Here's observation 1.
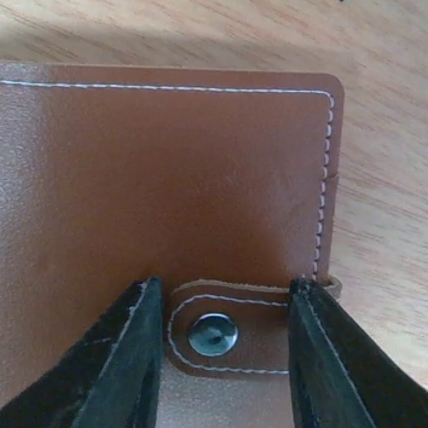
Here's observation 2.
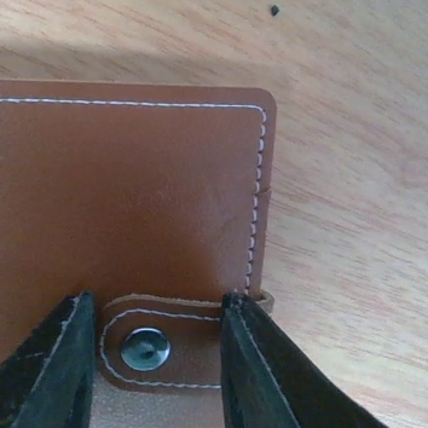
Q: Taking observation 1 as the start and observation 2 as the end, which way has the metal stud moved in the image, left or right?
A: Left.
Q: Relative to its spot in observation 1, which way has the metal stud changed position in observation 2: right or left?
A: Left.
